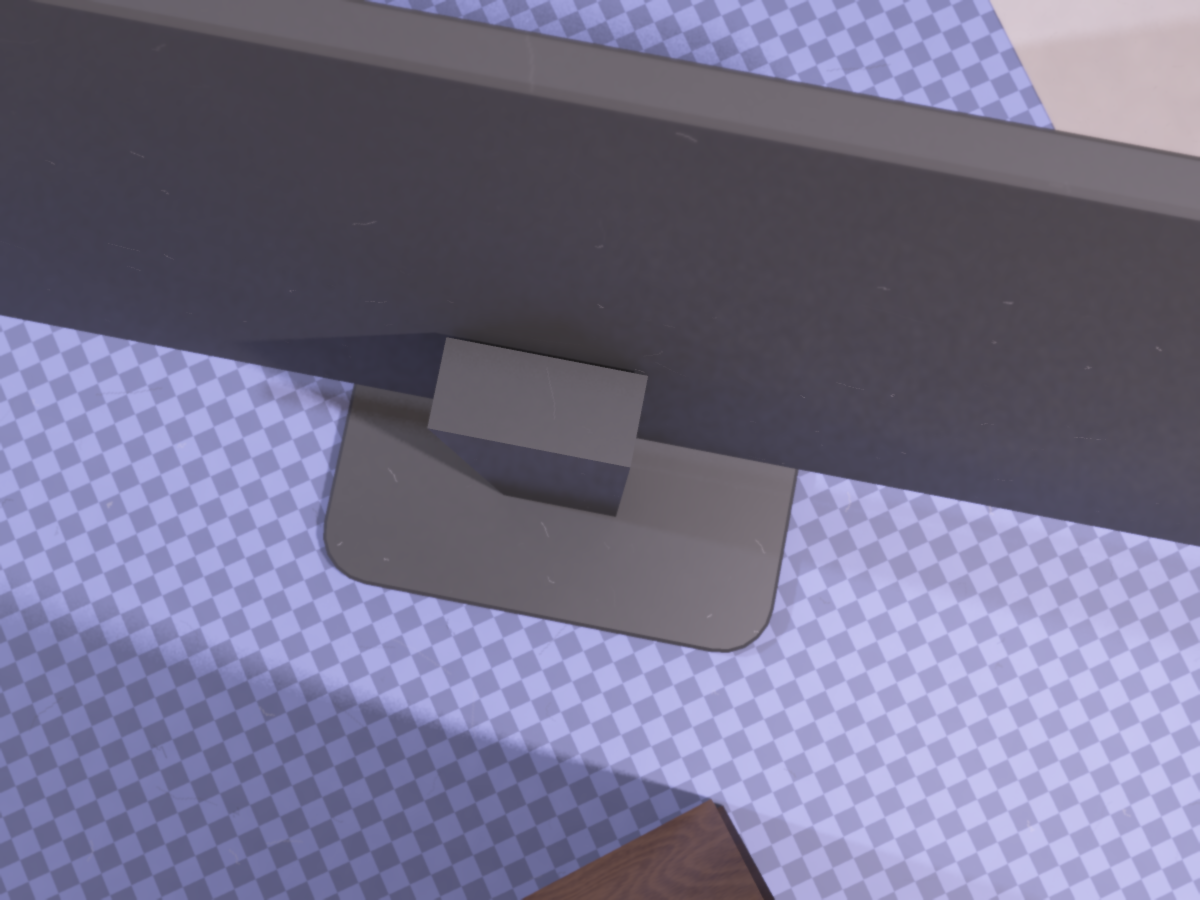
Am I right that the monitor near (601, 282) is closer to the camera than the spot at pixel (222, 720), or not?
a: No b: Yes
b: Yes
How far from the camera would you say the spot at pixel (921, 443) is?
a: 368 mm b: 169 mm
a: 368 mm
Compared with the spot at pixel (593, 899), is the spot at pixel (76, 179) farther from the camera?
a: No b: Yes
a: No
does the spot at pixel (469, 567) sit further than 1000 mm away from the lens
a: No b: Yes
a: No
